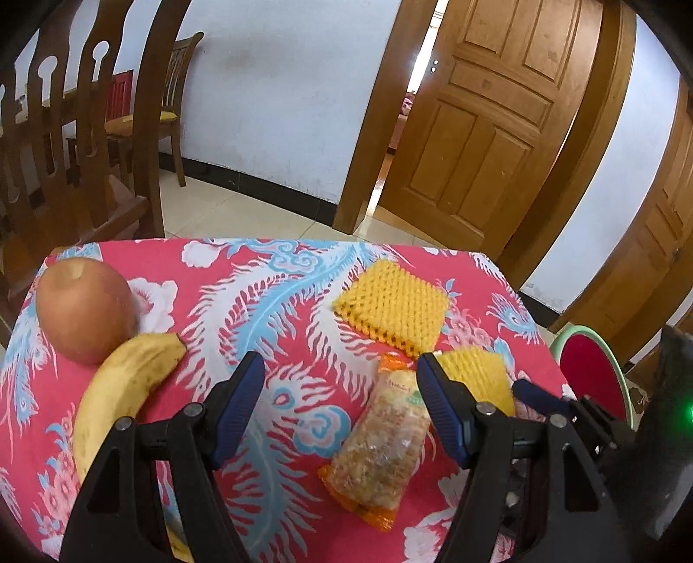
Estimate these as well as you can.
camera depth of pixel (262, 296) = 20.2 cm
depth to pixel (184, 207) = 117.6 cm
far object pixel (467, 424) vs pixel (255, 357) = pixel (255, 357)
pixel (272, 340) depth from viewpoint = 17.8 cm
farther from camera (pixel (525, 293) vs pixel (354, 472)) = pixel (525, 293)
